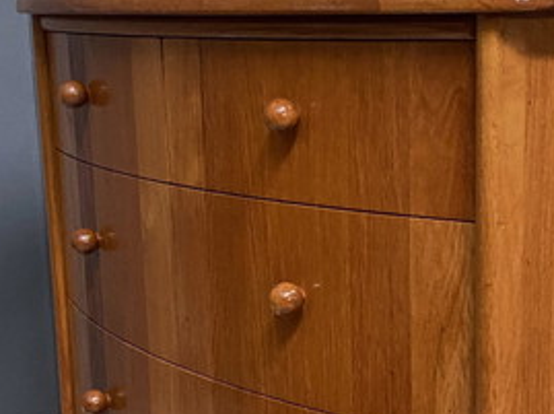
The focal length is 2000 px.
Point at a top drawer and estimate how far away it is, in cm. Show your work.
Location: (277, 116)
Edges: (54, 95), (470, 136)
Size in pixels = √((470 - 54)² + (136 - 95)²) = 418 px
Real size ≈ 41.9 cm
Depth = focal length · real size / size in pixels = 2000 · 41.9 / 418 = 200.5 cm
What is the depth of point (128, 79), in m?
2.23
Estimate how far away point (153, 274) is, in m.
2.25
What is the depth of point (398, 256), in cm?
194.7
